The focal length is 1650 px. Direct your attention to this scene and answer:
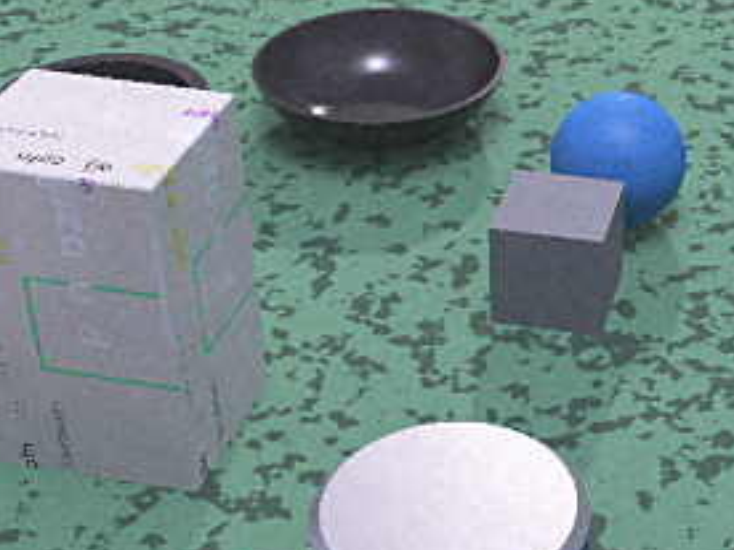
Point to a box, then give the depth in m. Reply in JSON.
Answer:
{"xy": [105, 275], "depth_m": 0.530}

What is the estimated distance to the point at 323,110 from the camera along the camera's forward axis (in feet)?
2.552

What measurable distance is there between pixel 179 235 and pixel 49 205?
0.127 ft

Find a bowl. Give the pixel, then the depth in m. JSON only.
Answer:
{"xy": [378, 75], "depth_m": 0.799}

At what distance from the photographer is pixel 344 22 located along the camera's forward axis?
800 mm

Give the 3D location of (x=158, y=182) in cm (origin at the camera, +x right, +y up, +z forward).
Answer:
(-6.1, 2.8, 50.9)

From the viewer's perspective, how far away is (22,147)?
52.9cm

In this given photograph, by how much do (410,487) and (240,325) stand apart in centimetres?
10.3

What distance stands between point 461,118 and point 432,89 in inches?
2.57

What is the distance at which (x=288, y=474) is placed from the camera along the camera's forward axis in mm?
577

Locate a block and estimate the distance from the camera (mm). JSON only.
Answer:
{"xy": [557, 253], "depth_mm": 612}

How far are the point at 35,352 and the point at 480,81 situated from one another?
0.285 m

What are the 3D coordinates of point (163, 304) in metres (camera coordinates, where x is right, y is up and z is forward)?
(-0.061, -0.009, 0.529)

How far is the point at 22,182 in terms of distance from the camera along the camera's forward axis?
1.704 feet

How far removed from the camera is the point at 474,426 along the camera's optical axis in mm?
535

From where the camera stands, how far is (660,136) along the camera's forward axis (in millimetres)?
656

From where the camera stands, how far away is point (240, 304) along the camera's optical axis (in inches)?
22.98
